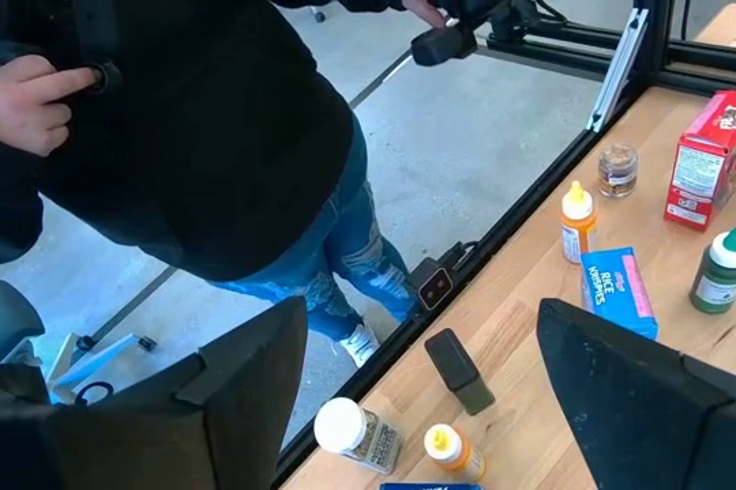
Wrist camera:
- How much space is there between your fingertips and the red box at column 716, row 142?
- The Euclidean distance from the gripper fingertips to the red box at column 716, row 142 is 40.8 cm.
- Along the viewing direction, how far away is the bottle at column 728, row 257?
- From where the picture was taken, the bottle at column 728, row 257 is about 35.6 cm away.
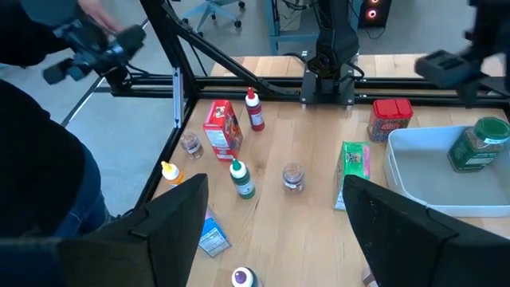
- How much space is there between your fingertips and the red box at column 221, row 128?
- The Euclidean distance from the gripper fingertips to the red box at column 221, row 128 is 39.0 cm.
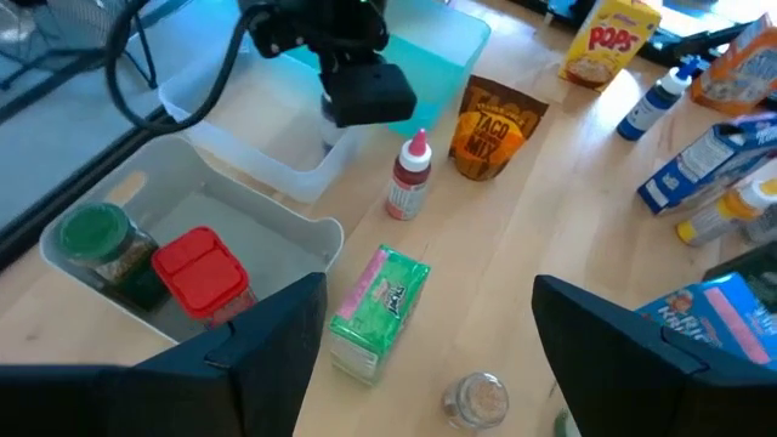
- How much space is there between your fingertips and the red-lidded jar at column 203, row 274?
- The Euclidean distance from the gripper fingertips to the red-lidded jar at column 203, row 274 is 22.7 cm.
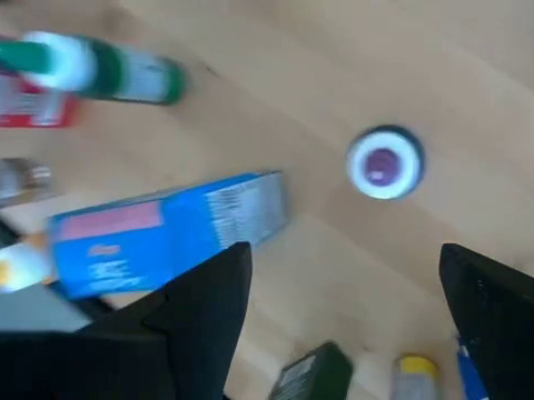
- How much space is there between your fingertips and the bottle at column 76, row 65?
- The Euclidean distance from the gripper fingertips to the bottle at column 76, row 65 is 17.7 cm.
